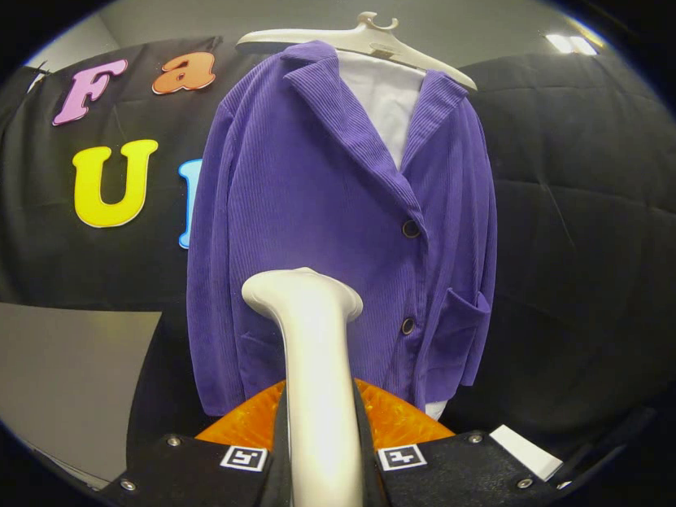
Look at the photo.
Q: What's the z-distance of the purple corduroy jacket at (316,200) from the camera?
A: 25.3 centimeters
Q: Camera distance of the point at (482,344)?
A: 36.0 centimeters
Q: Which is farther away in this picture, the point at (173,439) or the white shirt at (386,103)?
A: the white shirt at (386,103)
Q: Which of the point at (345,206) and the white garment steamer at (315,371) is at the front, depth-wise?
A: the white garment steamer at (315,371)
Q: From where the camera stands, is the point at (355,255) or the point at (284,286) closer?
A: the point at (284,286)
